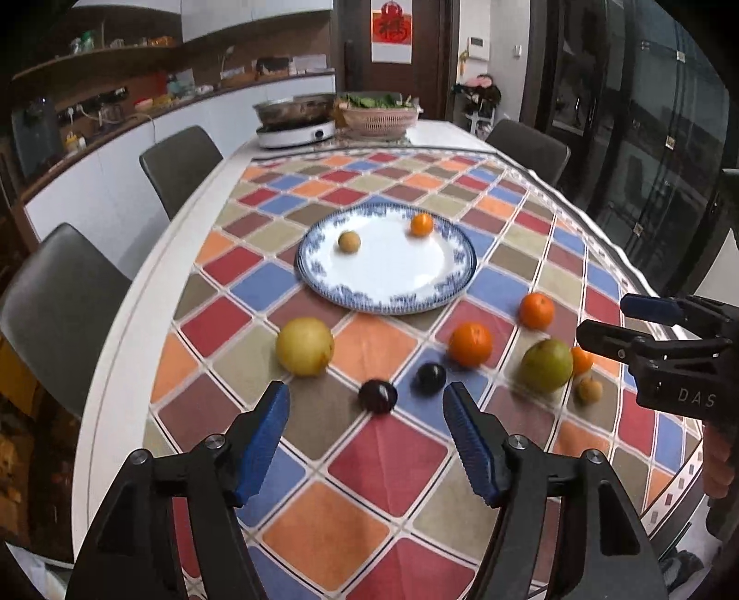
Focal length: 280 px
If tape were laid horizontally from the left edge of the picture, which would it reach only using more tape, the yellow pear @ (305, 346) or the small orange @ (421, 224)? The small orange.
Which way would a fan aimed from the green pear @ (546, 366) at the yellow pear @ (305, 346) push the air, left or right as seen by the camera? Left.
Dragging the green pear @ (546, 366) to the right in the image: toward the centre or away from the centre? Away from the centre.
